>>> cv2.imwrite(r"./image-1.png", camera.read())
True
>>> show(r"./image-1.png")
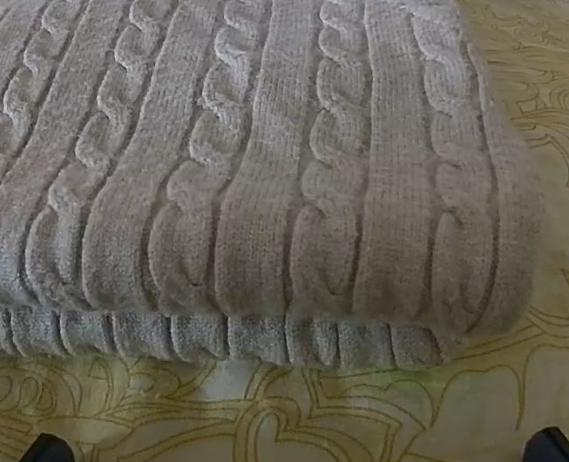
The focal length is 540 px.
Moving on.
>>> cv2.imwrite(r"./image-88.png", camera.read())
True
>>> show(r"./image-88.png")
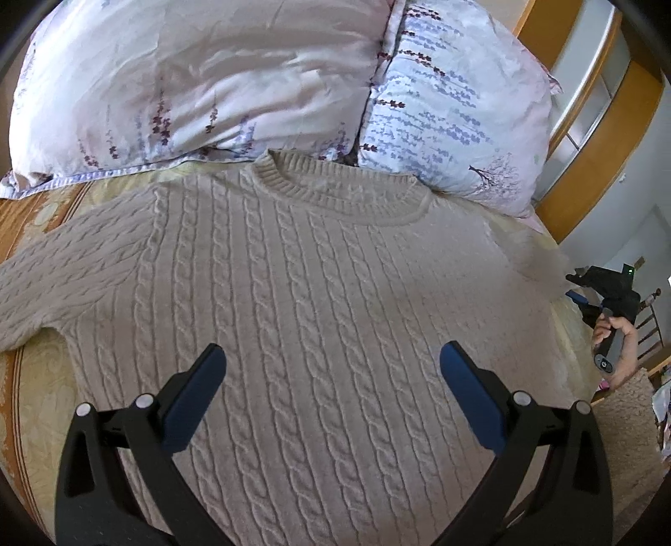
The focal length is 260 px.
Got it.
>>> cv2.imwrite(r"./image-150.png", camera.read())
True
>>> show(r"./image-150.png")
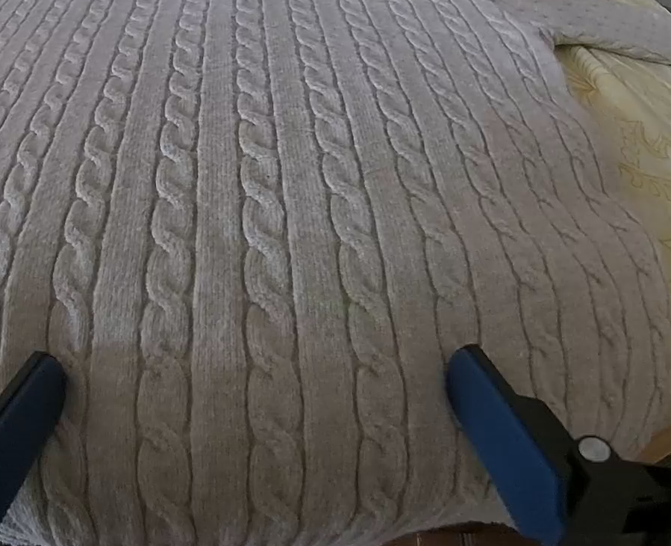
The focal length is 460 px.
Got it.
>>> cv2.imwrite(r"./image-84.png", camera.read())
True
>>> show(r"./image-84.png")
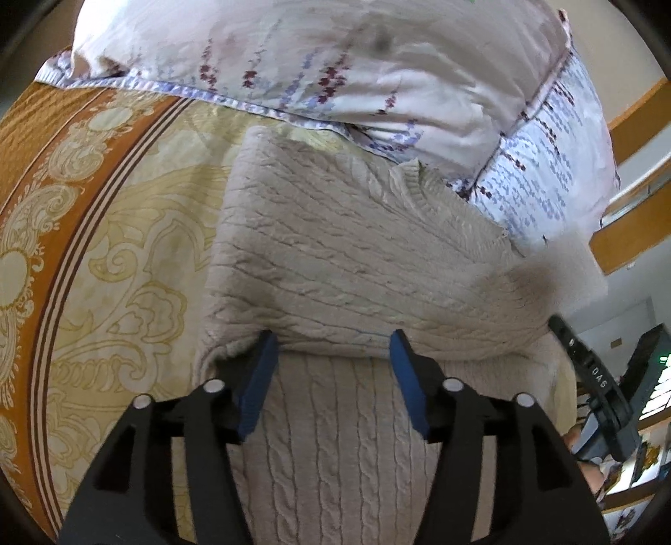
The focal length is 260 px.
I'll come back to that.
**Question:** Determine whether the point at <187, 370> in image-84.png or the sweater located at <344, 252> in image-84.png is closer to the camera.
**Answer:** The point at <187, 370> in image-84.png, it seems.

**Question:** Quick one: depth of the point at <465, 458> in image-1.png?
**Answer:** 10.7 centimeters or so.

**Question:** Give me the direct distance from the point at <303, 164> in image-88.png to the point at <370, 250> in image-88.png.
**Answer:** Around 13.2 centimeters, point to point.

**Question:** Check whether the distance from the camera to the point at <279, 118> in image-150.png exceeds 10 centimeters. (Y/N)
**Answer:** Y

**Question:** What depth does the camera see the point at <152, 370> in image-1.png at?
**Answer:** Roughly 12.6 centimeters.

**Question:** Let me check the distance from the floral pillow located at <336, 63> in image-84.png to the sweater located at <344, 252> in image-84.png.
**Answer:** I get 15.3 centimeters.

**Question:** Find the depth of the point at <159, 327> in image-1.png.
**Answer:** Its depth is about 11.9 centimeters.

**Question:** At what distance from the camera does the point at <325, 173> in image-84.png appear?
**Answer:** The camera is 17.6 centimeters from the point at <325, 173> in image-84.png.

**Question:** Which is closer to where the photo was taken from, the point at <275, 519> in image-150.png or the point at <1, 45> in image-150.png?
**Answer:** Going with the point at <275, 519> in image-150.png.

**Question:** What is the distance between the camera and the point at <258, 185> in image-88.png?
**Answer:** Maybe 24.2 centimeters.

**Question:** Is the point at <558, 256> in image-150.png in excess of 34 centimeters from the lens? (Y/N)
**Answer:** N

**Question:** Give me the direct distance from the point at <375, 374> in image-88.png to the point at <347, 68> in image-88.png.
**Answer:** Around 32.0 centimeters.

